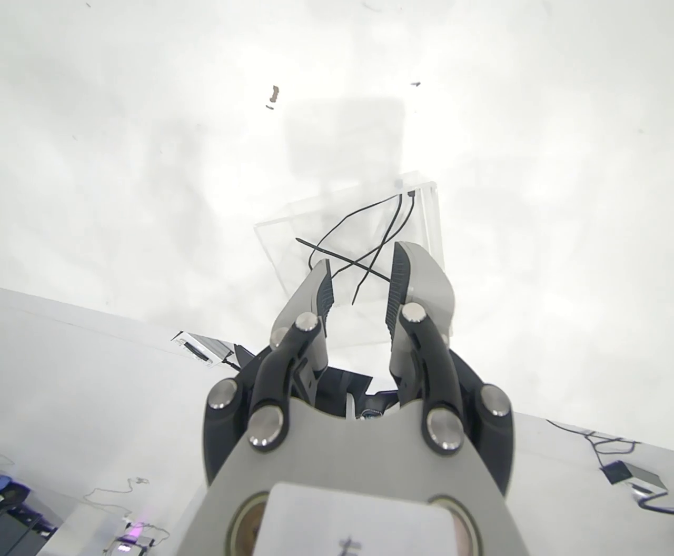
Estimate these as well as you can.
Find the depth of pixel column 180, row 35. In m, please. about 0.123 m
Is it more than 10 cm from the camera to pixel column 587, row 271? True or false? true
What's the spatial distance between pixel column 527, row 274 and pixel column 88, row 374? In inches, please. about 96.7 in
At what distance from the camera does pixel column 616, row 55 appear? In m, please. about 0.108 m
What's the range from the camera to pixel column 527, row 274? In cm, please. about 16.4 cm
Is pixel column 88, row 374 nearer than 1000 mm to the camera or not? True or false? false
